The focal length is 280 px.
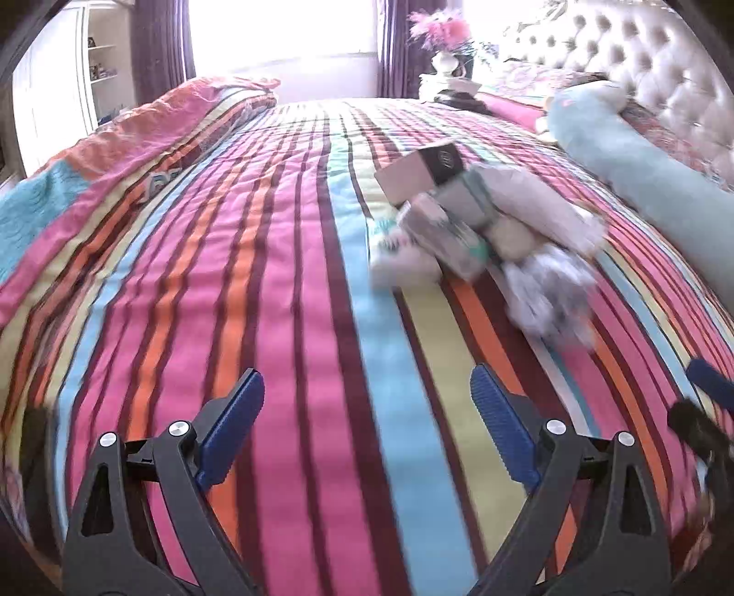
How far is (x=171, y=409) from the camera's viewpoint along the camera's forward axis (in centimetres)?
13.6

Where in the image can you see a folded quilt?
(138,138)

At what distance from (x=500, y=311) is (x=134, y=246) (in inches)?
15.81

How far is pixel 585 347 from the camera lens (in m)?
0.165

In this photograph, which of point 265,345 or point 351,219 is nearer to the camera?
point 265,345

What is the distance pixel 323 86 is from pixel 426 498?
2847 mm

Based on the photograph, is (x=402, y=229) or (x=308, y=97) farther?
(x=308, y=97)

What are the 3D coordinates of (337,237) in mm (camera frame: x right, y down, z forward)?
(-26, -56, 254)

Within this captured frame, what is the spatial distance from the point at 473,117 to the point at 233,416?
3.679 feet

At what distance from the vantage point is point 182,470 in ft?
0.164

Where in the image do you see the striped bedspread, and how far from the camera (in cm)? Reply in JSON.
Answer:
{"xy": [275, 275], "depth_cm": 21.8}

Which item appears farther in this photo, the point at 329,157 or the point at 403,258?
the point at 329,157

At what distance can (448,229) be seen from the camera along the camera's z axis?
19.3 cm

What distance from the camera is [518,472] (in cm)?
6.2

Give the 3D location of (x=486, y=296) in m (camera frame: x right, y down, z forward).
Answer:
(0.092, -0.002, 0.202)

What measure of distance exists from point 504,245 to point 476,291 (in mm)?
45

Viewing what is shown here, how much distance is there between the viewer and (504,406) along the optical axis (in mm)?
80

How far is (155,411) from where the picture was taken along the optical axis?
5.22 inches

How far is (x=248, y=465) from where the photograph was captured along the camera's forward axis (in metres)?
0.120
